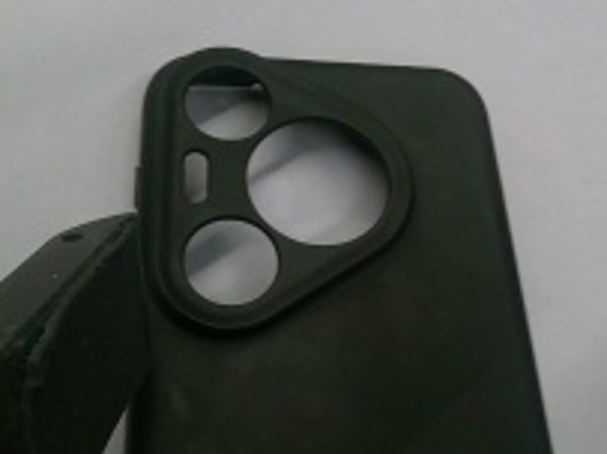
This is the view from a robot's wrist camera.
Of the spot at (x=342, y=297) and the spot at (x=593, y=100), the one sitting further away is the spot at (x=593, y=100).
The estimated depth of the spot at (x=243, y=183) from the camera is 5.1 inches.
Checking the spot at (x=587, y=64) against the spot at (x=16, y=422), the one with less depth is the spot at (x=16, y=422).
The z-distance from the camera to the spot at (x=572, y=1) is 7.2 inches.
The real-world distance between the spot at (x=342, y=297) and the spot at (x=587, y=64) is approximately 4.1 inches.
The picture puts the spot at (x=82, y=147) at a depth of 5.6 inches.
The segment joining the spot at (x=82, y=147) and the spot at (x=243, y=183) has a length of 1.5 inches.
